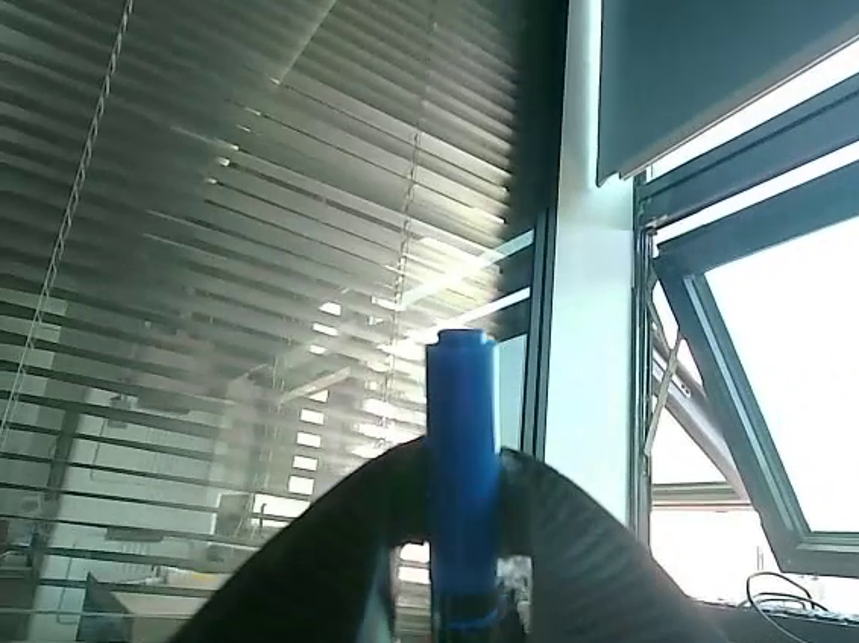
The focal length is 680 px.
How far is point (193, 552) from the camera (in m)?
0.59
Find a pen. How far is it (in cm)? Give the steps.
Location: (462, 451)
Edge pixels: (432, 511), (495, 509)
Size in pixels = sqrt((495 - 432)^2 + (511 - 509)^2) = 63 px
Real size: about 1.1 cm
Depth = focal length * real size / size in pixels = 680 * 1.1 / 63 = 11.9 cm
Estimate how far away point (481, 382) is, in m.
0.12
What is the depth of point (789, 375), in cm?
91.5
